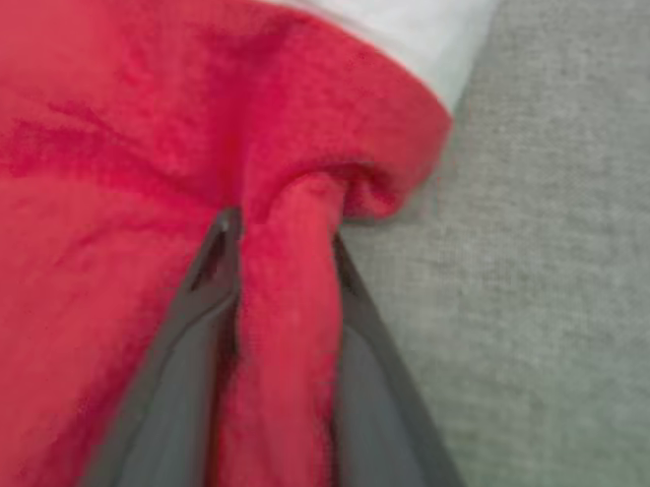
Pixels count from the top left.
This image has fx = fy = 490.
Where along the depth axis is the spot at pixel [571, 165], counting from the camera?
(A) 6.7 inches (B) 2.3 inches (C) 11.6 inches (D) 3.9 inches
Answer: D
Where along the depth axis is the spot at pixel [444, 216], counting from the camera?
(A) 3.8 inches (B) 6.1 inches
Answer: A
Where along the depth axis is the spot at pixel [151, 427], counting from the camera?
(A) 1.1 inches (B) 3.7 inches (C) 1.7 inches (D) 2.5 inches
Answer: D
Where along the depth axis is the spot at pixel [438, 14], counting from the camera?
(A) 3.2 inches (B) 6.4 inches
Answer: A
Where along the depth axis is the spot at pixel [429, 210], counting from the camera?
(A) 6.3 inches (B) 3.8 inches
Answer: B
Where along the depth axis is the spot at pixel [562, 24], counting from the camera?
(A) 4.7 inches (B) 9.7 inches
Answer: A
